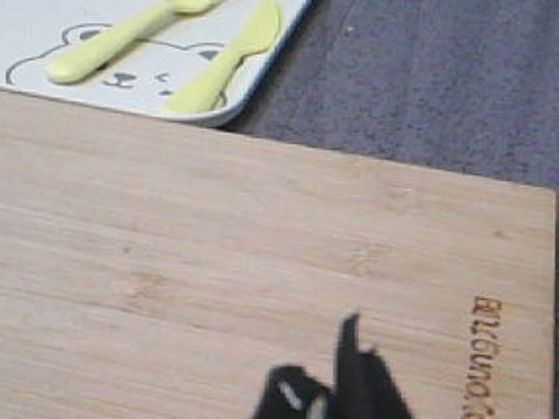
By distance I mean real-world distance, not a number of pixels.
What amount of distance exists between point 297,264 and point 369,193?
2.29 inches

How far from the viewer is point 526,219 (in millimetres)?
389

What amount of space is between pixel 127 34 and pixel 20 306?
0.769ft

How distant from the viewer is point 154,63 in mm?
515

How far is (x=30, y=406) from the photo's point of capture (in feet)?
0.97

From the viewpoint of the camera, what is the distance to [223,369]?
311 millimetres

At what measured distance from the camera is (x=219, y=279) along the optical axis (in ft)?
1.14

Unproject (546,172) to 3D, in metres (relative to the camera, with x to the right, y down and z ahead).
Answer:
(0.127, -0.018, 0.454)

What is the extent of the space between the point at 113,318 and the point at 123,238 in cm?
4.5

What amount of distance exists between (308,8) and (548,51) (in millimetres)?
150

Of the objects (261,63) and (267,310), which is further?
(261,63)

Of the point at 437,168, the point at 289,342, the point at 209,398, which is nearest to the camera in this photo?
the point at 209,398

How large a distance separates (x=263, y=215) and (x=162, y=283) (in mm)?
57

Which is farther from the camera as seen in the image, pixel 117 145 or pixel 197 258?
pixel 117 145

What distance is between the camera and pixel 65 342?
0.32m

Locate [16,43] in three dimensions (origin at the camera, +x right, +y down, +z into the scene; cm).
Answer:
(-14.2, -9.0, 52.2)

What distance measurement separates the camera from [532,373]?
1.039 feet

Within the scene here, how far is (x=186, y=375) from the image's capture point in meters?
0.31

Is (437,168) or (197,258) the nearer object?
(197,258)

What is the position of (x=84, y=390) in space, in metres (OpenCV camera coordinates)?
(-0.060, 0.056, 0.302)

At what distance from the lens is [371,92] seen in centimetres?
51.2

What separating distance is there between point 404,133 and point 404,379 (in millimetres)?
192

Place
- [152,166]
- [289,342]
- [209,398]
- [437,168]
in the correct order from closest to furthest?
1. [209,398]
2. [289,342]
3. [152,166]
4. [437,168]
